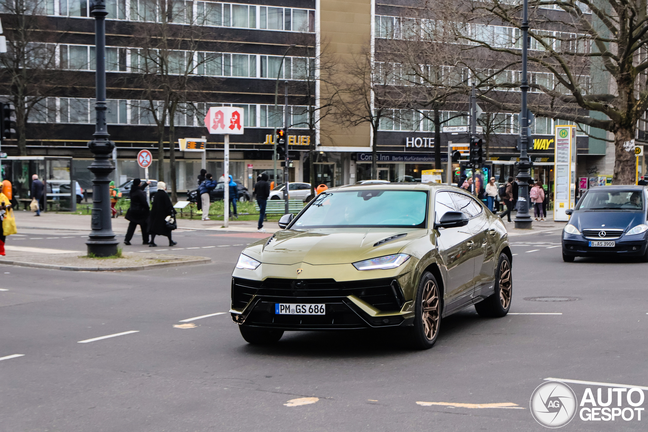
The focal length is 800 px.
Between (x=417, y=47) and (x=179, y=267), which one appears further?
(x=417, y=47)

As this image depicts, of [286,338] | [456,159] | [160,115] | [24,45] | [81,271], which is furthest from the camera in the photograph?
[160,115]

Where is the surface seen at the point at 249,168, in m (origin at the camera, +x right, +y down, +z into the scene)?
(-5.32, -3.41, 57.00)

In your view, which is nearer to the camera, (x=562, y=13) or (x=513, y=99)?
(x=513, y=99)

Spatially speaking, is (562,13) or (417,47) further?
(562,13)

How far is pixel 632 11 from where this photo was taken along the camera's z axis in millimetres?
28719

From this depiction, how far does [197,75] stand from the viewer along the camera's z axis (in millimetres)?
49781

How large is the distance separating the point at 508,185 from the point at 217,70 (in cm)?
3041

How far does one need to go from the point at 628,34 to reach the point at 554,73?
310 centimetres

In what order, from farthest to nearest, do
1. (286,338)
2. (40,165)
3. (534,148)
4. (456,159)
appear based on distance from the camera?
(534,148)
(40,165)
(456,159)
(286,338)

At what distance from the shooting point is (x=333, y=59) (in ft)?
189

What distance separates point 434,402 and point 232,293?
253 centimetres

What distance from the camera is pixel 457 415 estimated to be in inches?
198

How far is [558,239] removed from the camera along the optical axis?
23.8 m

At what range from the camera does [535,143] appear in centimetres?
7006

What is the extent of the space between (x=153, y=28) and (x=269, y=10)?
14495 mm

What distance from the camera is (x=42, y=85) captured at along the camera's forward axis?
45.9m

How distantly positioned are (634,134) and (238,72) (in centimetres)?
3222

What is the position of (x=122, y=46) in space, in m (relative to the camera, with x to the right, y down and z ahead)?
(-13.55, -11.38, 53.53)

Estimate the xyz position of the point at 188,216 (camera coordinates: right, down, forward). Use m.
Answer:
(-5.95, 0.01, 34.97)

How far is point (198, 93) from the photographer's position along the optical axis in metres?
49.2

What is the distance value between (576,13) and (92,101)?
35.2m

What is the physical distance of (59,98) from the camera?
52.8 m
